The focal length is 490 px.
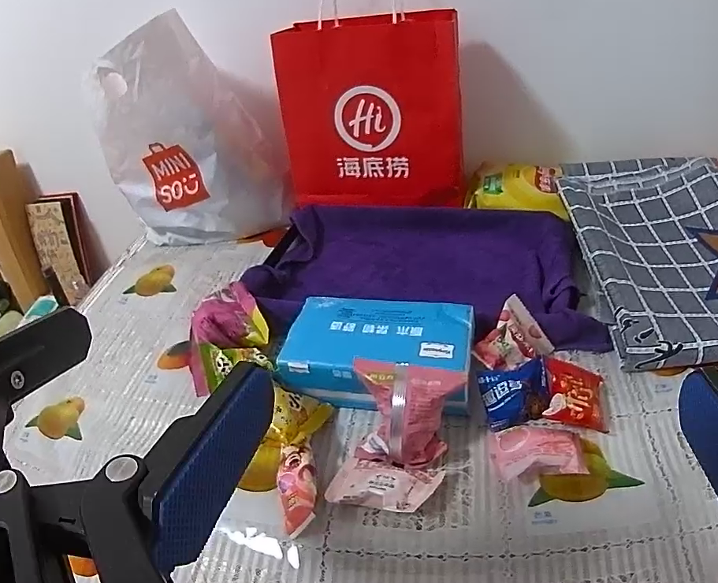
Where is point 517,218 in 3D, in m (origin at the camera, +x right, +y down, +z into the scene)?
(0.194, -0.089, 0.570)

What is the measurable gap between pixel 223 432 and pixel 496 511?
0.28 metres

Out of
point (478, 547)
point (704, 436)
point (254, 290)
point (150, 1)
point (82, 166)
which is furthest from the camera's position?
point (82, 166)

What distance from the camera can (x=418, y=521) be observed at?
0.32 m

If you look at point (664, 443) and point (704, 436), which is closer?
point (704, 436)

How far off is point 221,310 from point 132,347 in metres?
0.16

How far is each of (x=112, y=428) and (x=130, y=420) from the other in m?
0.02

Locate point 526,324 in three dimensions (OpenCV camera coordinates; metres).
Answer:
(0.149, 0.031, 0.417)

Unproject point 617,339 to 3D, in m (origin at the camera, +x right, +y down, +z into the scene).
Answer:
(0.238, 0.050, 0.407)

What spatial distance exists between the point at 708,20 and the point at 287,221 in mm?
687

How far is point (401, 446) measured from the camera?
1.103ft

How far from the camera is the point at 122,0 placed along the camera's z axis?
2.126ft

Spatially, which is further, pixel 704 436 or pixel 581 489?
pixel 581 489

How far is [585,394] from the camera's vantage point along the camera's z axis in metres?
0.35

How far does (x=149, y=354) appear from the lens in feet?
1.67

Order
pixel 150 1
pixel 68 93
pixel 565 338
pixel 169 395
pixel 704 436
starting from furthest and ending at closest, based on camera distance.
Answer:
pixel 68 93
pixel 150 1
pixel 169 395
pixel 565 338
pixel 704 436

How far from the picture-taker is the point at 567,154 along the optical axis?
652 mm

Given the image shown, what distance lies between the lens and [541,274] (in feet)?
1.65

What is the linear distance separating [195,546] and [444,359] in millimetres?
302

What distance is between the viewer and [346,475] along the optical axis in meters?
0.35

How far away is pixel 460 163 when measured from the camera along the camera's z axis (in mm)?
575

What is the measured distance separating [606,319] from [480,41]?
1.364 feet

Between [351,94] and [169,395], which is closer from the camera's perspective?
[169,395]
